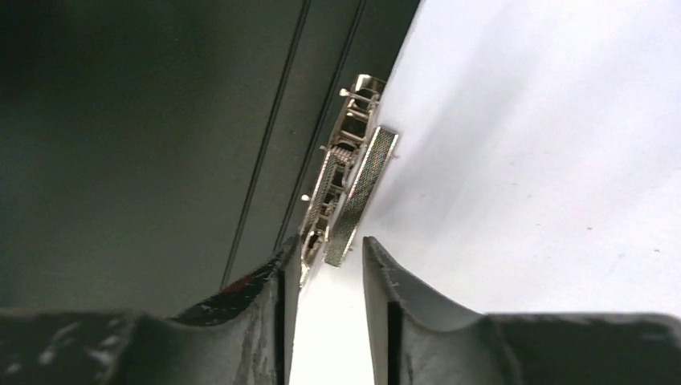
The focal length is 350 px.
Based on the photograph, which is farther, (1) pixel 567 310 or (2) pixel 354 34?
(1) pixel 567 310

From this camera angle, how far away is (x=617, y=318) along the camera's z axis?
0.112ft

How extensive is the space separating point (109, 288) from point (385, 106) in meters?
0.171

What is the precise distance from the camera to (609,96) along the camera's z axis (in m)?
0.136

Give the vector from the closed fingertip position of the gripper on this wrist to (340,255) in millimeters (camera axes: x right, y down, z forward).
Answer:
(4, 8, 13)

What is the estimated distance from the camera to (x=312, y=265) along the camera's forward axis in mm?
165

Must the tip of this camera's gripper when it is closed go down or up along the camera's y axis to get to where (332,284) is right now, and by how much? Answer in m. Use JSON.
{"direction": "down", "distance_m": 0.023}

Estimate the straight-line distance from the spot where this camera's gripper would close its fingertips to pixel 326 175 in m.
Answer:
0.029

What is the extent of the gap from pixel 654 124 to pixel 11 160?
0.279 m

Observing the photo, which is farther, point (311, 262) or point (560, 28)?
point (311, 262)

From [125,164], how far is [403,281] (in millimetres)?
134

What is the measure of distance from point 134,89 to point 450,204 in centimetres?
14.3

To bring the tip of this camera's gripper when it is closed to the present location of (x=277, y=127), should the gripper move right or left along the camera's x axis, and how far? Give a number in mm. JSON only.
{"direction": "left", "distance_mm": 22}

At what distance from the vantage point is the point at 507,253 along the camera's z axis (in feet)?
0.538

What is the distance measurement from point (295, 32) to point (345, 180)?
6.1cm

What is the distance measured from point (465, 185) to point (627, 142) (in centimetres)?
6.7

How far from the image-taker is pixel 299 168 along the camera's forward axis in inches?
5.96

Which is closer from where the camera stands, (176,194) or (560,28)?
(560,28)

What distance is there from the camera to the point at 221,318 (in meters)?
0.067

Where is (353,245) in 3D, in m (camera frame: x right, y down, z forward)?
(0.006, 0.023, 0.160)

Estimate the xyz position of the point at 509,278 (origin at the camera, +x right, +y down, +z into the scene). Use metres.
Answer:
(0.083, 0.041, 0.169)

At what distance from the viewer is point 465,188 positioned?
0.152m

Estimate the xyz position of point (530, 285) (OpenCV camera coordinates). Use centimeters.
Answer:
(9.3, 4.5, 17.0)

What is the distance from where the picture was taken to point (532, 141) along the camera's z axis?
0.144 meters

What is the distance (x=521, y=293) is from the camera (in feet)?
0.564
